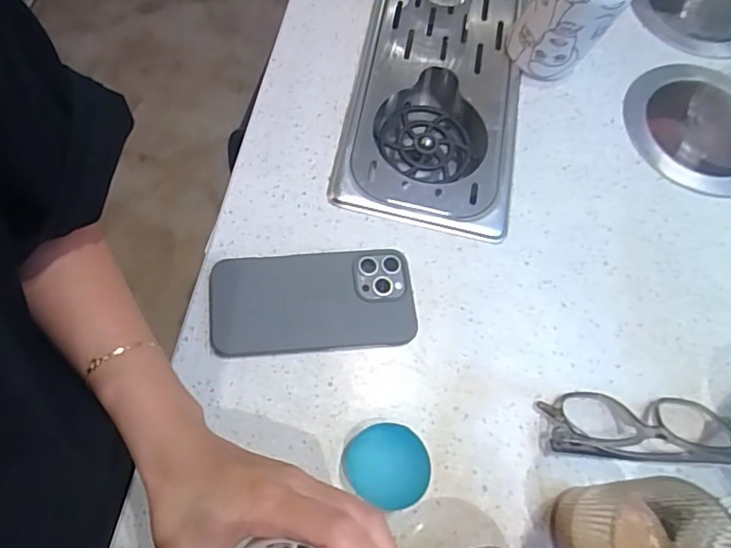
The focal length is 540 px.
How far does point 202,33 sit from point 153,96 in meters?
0.25

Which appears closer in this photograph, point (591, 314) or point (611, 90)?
point (591, 314)

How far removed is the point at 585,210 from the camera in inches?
20.13

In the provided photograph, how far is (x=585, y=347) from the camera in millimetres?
471

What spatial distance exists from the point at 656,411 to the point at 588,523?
0.12 meters

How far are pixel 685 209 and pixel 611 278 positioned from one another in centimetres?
10.4

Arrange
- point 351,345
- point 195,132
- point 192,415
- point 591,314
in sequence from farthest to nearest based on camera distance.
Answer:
point 195,132 > point 591,314 > point 351,345 > point 192,415

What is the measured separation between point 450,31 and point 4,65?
0.46 metres

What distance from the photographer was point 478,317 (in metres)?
0.47

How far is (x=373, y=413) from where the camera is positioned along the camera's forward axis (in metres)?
0.43

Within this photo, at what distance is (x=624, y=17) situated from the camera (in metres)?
0.58

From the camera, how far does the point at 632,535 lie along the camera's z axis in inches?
15.53

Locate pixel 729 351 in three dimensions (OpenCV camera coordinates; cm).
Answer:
(29.1, 6.0, 48.6)

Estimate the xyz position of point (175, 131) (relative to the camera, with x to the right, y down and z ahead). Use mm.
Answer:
(-509, -380, 1358)

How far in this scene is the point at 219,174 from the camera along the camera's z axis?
52.17 inches

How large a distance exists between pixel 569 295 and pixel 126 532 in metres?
0.39

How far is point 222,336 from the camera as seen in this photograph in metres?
0.42

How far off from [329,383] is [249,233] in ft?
0.47

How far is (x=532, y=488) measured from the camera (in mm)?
429

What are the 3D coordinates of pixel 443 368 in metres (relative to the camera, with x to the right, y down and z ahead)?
(0.059, 0.074, 0.446)

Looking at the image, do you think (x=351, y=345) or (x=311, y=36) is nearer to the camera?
(x=351, y=345)

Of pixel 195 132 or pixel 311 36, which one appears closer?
pixel 311 36

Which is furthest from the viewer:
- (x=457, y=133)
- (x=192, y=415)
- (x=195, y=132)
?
(x=195, y=132)
